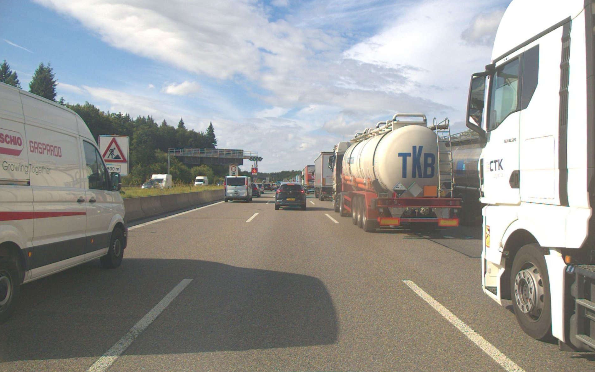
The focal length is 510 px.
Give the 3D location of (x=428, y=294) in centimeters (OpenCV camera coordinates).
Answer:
(184, 146, 713)

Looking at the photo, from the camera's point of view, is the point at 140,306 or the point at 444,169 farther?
the point at 444,169

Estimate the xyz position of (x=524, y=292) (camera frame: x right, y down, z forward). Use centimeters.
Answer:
(242, 108, 539)

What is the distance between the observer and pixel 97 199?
26.2 ft

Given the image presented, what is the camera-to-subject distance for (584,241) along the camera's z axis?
4.27 m

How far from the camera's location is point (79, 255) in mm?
7263

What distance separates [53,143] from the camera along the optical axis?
6.61 meters

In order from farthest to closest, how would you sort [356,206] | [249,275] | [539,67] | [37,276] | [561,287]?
[356,206], [249,275], [37,276], [539,67], [561,287]

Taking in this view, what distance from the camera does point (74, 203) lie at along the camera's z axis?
23.3 feet

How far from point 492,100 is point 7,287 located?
589cm

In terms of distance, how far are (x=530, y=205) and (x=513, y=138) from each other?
75 cm

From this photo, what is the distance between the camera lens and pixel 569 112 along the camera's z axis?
177 inches

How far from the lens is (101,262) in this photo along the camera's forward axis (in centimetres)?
817

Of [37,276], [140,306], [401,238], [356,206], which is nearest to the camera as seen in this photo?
[37,276]

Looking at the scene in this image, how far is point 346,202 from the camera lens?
22518 mm

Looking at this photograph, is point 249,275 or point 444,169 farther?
point 444,169

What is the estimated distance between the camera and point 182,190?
113 feet

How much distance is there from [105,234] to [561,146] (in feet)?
22.5

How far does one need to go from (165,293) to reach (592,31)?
5862mm

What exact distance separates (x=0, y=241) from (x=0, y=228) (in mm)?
139

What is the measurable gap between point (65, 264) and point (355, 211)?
536 inches

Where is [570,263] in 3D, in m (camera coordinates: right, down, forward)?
(2.42, 0.66, 4.48)

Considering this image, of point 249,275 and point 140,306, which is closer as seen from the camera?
point 140,306
